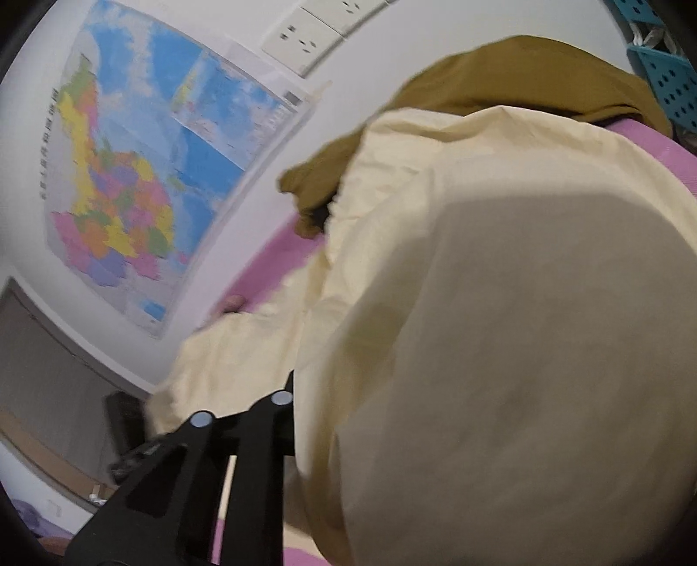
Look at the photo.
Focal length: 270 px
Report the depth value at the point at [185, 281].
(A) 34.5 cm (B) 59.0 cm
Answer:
(B)
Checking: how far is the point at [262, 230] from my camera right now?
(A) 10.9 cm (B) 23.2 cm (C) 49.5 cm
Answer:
(C)
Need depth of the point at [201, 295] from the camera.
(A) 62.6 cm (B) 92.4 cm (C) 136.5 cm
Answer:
(A)
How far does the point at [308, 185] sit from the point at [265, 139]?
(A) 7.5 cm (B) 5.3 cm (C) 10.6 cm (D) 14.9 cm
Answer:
(D)
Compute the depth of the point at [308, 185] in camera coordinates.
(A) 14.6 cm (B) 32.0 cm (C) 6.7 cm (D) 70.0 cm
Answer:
(B)
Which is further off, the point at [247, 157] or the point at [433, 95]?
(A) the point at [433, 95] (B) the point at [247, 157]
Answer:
(B)
